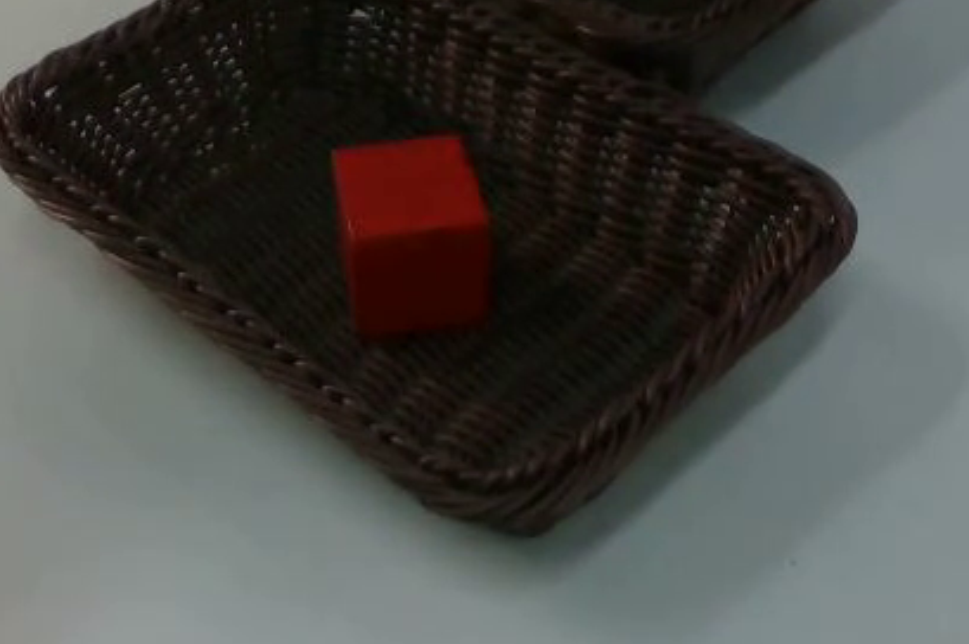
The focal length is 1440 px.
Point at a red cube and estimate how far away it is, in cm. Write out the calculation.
Position in the image: (415, 233)
Opposite edges: (403, 143), (428, 331)
Size in pixels = sqrt((428 - 403)^2 + (331 - 143)^2) = 190 px
Actual size ≈ 6.8 cm
Distance from the camera = focal length * actual size / size in pixels = 1440 * 6.8 / 190 = 51.5 cm
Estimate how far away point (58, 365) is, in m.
0.545
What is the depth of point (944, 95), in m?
0.628
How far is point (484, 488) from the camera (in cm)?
41.7
